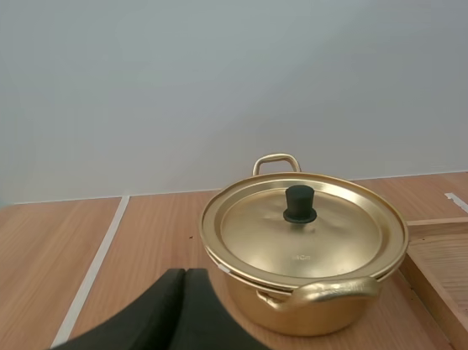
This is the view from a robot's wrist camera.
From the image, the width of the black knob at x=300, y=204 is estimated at 2cm.
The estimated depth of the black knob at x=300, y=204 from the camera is 26cm.
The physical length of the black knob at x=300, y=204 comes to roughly 3cm.
